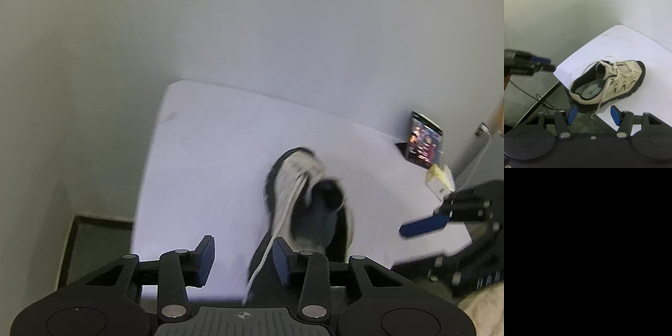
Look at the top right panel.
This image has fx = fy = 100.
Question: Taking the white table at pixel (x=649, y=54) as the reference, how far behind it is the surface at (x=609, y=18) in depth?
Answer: 0.146 m.

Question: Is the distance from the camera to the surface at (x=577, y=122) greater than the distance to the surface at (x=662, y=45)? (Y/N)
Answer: Y.

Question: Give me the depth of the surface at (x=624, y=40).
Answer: 0.414 m.

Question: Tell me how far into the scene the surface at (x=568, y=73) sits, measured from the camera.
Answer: 0.364 m.

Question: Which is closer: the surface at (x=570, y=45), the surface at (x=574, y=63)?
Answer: The surface at (x=574, y=63).

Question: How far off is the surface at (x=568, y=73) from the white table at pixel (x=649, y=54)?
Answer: 0.361 m.

